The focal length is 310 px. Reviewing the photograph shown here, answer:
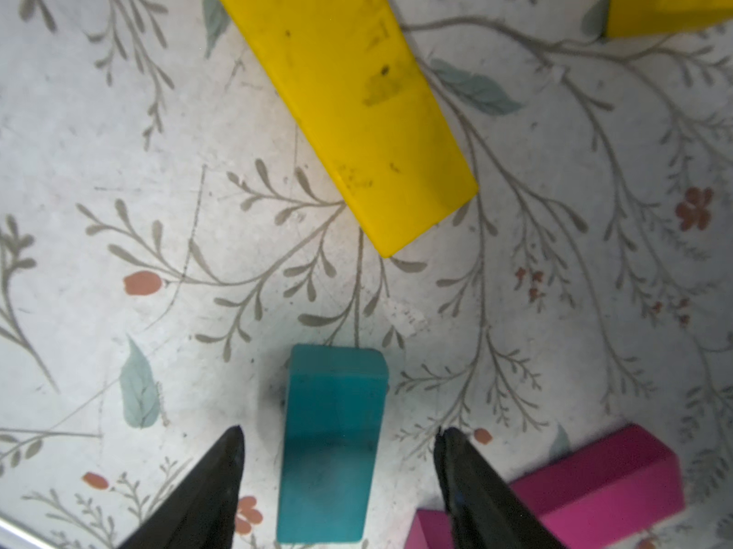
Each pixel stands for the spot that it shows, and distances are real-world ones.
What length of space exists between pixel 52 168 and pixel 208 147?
0.040 meters

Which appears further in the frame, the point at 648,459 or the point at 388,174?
the point at 648,459

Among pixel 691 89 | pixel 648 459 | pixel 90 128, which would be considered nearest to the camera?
pixel 90 128

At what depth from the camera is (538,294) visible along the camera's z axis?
10.6cm

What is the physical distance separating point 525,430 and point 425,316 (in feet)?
0.202

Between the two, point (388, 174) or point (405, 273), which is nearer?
point (388, 174)

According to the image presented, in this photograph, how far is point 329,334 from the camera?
99 mm

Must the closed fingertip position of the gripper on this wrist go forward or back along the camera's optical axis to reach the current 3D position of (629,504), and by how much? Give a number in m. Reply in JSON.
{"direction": "forward", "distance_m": 0.023}

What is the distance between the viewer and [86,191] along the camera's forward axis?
78mm

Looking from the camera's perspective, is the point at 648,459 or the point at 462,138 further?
the point at 648,459

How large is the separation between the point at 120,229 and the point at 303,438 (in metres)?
0.076

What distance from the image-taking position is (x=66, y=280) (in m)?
0.082

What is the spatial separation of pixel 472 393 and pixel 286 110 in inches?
4.14

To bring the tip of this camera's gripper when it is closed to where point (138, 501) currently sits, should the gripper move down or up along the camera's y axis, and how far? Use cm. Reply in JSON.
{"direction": "down", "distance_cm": 2.5}

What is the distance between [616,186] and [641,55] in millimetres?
34

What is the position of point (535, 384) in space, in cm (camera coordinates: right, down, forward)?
(6.1, 3.7, 11.6)

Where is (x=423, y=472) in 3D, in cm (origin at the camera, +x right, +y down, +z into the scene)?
(2.1, 7.0, 11.9)

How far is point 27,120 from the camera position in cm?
7.2

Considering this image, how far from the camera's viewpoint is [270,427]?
0.343 ft

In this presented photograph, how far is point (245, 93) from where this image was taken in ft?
0.255

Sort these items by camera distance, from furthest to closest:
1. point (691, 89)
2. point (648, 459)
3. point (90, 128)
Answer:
1. point (648, 459)
2. point (691, 89)
3. point (90, 128)

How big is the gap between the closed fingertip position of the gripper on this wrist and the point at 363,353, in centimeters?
2.7

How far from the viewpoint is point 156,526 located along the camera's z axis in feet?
0.192

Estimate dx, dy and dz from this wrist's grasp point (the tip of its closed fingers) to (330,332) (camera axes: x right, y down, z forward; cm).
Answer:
(-0.7, -3.2, 0.3)

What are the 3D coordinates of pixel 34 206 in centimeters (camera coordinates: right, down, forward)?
(-8.9, -1.7, 7.6)

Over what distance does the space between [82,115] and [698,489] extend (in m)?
0.259

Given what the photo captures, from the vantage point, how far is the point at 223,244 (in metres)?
0.087
